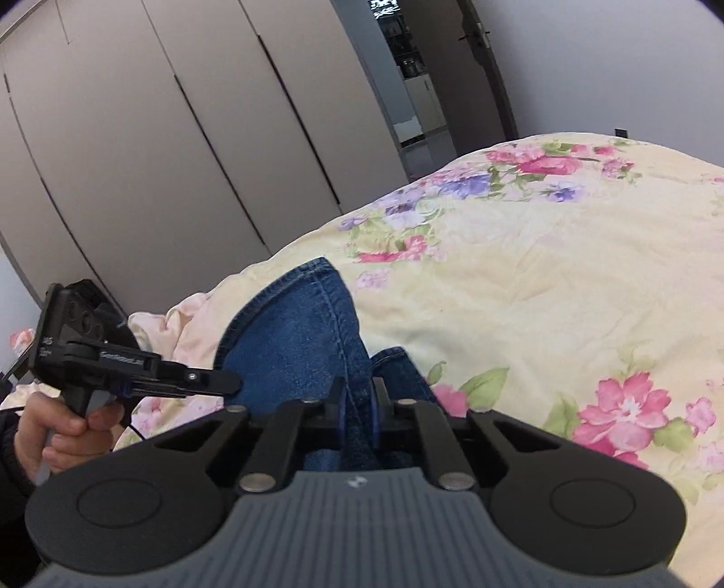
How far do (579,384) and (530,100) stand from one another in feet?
7.000

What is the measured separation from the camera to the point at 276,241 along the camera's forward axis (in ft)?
5.647

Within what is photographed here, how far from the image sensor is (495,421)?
3.23 inches

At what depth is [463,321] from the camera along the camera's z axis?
0.359 meters

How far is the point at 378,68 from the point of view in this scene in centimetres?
301.4

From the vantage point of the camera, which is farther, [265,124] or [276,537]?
[265,124]

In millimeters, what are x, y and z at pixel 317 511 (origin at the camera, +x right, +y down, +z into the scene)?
(-7, 35, 49)

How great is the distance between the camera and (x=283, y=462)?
6.3cm

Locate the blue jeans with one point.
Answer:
(299, 330)

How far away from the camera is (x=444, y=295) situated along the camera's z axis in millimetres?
407

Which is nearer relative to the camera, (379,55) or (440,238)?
(440,238)

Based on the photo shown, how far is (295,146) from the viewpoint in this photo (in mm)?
1546

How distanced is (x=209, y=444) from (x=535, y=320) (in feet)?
1.081

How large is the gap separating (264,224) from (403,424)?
171.1 cm

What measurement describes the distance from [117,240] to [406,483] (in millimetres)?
1887

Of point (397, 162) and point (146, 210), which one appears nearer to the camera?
point (146, 210)

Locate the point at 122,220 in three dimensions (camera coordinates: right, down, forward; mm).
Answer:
(-1214, -424, 1381)

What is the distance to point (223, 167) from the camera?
1.478 meters
